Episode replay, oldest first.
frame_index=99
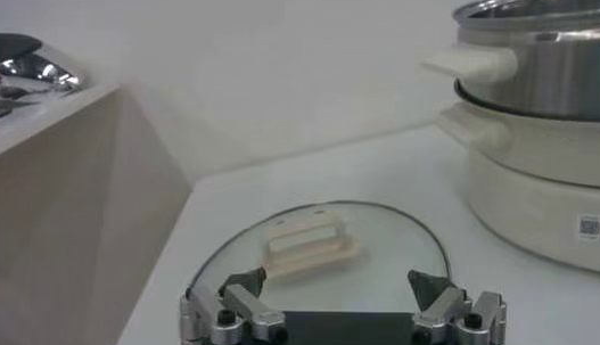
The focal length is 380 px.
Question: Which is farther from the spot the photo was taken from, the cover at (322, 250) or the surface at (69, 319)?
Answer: the surface at (69, 319)

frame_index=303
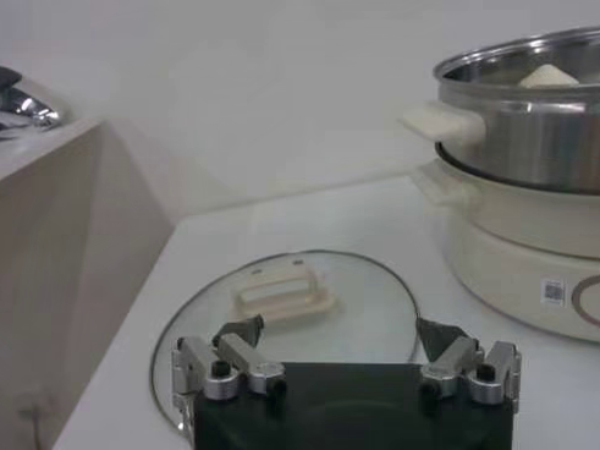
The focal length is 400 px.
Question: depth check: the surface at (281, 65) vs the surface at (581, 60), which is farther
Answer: the surface at (281, 65)

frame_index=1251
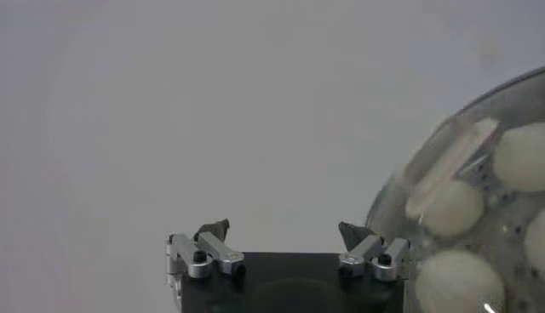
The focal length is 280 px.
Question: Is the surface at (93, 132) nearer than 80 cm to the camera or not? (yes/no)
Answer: yes

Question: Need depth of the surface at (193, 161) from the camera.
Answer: 52.1 cm

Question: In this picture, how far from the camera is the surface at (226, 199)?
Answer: 52.5 cm

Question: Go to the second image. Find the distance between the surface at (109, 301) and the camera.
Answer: 85.4 cm

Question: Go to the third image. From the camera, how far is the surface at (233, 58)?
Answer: 49.9 cm

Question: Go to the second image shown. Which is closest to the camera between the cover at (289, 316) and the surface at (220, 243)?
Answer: the cover at (289, 316)

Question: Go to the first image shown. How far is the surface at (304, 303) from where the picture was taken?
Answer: 36.7 cm

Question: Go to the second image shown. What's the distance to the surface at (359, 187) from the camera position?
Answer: 70.4 cm

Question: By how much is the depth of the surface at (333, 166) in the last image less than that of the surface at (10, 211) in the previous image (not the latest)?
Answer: 24.9 cm

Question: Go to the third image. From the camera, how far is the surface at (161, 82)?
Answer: 50.9 cm

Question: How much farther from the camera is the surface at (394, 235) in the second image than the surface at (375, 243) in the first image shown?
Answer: 12.5 cm

